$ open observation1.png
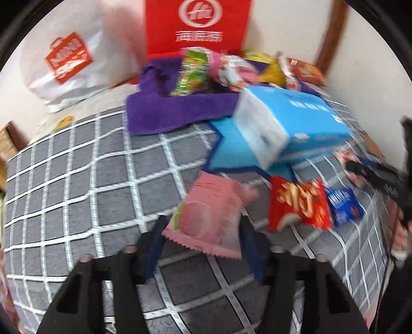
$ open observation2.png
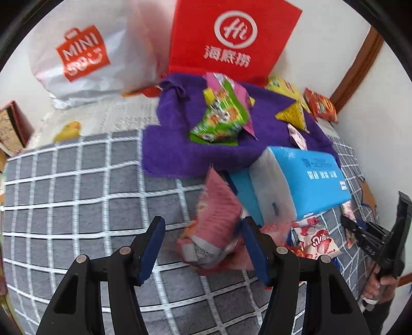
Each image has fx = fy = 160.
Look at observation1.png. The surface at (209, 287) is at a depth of 95mm.
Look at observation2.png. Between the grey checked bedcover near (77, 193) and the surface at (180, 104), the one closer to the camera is the grey checked bedcover near (77, 193).
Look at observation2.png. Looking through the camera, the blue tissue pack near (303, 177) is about 148mm away.
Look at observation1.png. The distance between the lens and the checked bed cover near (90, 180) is 135mm.
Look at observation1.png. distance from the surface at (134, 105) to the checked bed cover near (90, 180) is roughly 97mm
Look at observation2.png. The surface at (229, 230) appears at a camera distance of 109mm.
